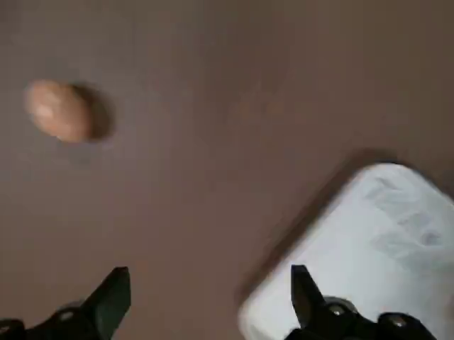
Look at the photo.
The gap from the gripper tips to the egg at <58, 109> is around 19 centimeters.
